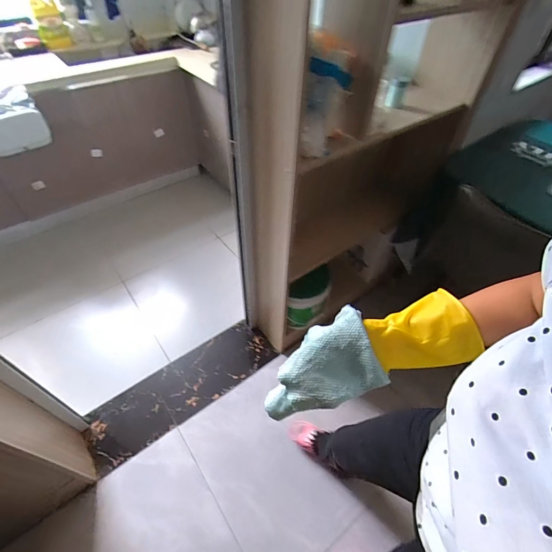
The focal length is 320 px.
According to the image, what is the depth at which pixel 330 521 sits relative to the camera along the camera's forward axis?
3.500 feet

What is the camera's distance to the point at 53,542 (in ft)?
3.344

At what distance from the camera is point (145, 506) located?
1073mm

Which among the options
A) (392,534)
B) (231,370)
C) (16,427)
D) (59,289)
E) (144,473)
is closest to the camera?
(16,427)

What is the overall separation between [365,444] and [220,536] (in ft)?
2.264

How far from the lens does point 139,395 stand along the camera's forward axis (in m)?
1.333

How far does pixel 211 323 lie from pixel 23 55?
177.0 centimetres

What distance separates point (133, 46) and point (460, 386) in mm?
2420

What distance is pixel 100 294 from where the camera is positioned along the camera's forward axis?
1853mm

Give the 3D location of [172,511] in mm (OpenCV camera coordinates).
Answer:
(-349, 792, 1073)

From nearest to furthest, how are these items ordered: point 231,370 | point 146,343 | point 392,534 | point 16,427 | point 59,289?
point 16,427, point 392,534, point 231,370, point 59,289, point 146,343

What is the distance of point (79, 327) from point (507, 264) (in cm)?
221.5

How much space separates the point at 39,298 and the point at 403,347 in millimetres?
1905

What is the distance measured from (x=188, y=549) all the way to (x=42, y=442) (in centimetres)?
56.8

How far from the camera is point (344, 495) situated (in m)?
1.110

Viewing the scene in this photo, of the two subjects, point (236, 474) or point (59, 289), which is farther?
point (59, 289)

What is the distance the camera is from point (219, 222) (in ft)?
6.356

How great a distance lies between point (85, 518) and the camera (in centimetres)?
107.4

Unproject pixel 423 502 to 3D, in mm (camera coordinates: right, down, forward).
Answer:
(184, 283, 397)

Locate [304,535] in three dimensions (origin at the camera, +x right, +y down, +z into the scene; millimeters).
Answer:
(93, 859, 1055)

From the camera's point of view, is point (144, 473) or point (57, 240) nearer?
point (144, 473)

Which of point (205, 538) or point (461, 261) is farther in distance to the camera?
point (461, 261)

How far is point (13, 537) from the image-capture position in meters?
0.993
